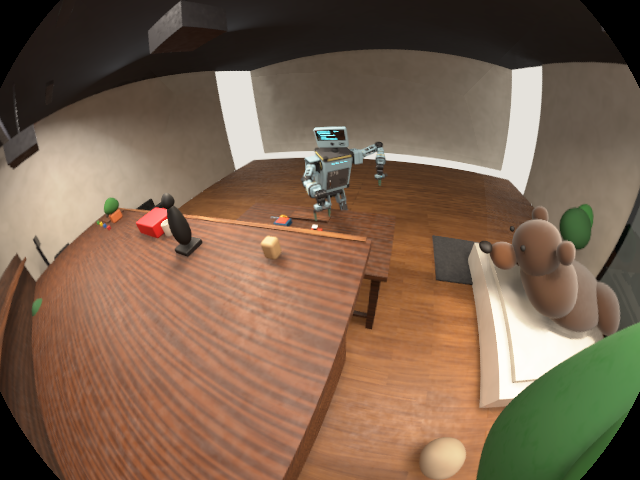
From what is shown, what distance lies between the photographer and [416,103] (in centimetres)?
522.9

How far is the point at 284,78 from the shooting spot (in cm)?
601.4

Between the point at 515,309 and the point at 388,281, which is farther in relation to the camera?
the point at 388,281

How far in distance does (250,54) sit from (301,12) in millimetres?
2824

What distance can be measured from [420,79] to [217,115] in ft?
20.932

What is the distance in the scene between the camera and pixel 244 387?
1.897 ft

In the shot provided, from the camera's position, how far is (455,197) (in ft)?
12.536

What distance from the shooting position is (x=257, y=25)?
226.9 cm

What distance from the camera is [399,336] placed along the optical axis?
1.784 meters

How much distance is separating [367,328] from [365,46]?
22.740 ft

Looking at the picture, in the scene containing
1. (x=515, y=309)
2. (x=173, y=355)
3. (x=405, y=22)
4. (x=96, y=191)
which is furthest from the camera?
(x=96, y=191)

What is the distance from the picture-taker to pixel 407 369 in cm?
150.8

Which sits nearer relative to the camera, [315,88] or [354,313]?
[354,313]

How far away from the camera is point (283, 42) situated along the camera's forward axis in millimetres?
3522

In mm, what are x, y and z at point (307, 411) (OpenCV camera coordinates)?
(-39, 530, 510)

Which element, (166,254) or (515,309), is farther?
(515,309)

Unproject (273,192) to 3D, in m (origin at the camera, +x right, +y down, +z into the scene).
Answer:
(-1.058, -1.081, 4.695)

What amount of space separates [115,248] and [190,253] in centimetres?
120.4

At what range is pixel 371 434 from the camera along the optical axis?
1.107 meters

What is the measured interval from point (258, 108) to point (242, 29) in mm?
5067

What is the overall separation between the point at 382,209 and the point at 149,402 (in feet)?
12.525

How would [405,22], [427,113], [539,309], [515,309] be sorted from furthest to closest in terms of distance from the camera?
[427,113] > [405,22] > [515,309] > [539,309]

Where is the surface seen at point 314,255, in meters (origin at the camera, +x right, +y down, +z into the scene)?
(-0.028, 0.080, 1.099)
